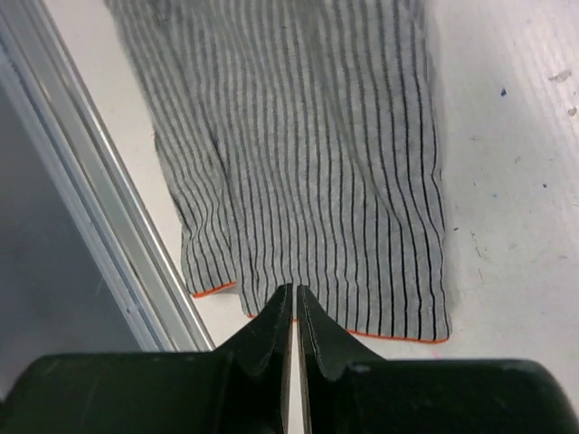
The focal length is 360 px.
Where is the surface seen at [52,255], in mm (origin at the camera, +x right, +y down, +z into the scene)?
(-252, 34, 362)

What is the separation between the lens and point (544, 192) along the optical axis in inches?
6.12

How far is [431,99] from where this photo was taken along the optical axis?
0.164 m

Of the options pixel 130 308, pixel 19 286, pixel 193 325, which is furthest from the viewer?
pixel 19 286

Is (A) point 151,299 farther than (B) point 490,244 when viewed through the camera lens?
Yes

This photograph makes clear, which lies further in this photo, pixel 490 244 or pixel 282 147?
pixel 282 147

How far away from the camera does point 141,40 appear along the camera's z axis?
0.758ft

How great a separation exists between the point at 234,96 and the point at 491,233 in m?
0.160

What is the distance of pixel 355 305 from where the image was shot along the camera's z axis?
21.4 cm

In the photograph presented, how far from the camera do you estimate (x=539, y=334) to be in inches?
6.88

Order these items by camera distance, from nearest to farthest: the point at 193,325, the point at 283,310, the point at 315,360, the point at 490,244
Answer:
1. the point at 315,360
2. the point at 283,310
3. the point at 490,244
4. the point at 193,325

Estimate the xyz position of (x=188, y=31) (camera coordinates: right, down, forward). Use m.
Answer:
(-0.065, -0.116, 0.213)

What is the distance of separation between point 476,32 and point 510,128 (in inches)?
1.71

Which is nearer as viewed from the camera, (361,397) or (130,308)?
(361,397)

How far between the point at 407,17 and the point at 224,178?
0.138 meters

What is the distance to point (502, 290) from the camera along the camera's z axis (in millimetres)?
177

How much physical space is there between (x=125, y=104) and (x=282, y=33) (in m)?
0.136

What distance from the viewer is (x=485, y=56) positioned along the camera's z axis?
0.150 metres

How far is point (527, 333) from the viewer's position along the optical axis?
17.7cm

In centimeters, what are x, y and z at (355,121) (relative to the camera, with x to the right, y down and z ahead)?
(3.0, -5.1, 17.8)

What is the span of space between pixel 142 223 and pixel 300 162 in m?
0.152

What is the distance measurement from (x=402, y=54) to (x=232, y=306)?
0.200 metres

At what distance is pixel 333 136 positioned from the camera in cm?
19.1
